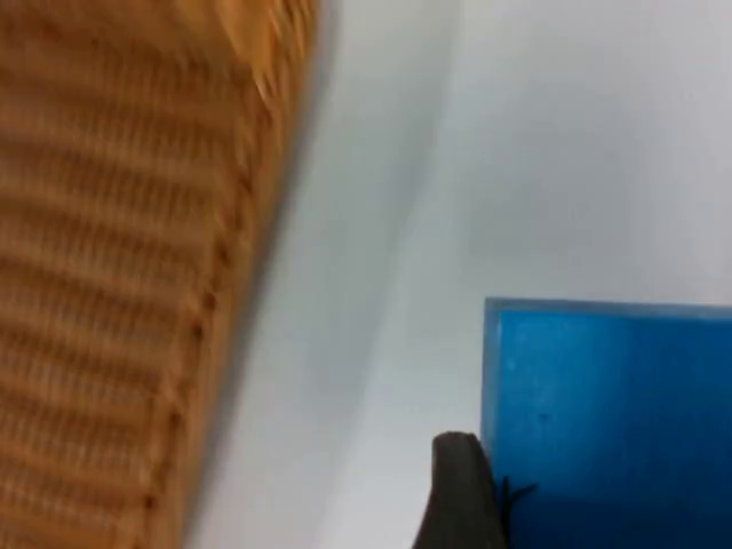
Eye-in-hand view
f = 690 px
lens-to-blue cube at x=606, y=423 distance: 9.8 cm
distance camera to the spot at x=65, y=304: 28.4 cm
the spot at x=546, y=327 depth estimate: 10.1 cm
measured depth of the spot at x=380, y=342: 27.6 cm
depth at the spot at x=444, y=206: 27.5 cm
